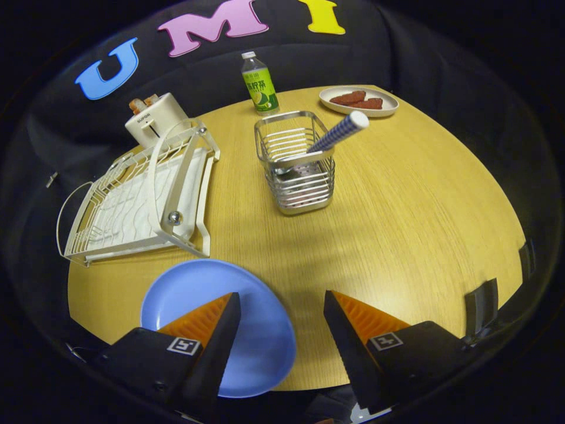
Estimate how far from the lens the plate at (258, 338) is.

~0.158 metres

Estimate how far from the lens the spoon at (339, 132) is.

~0.122 metres

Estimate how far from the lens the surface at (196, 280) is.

~0.208 metres

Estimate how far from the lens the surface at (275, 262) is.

~0.220 metres

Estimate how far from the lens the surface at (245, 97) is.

~0.596 metres

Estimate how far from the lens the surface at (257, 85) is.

~0.347 metres

